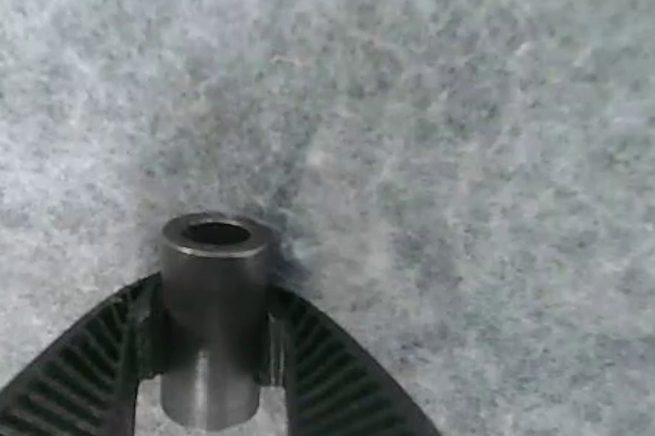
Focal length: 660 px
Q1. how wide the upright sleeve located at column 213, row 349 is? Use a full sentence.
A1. The breadth of the upright sleeve located at column 213, row 349 is about 0.017 meters.

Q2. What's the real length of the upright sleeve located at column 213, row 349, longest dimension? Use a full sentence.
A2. Based on the photo, the length of the upright sleeve located at column 213, row 349 is estimated at 0.038 meters.

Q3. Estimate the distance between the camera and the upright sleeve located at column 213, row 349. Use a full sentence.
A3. The upright sleeve located at column 213, row 349 sits 0.111 meters from the camera.

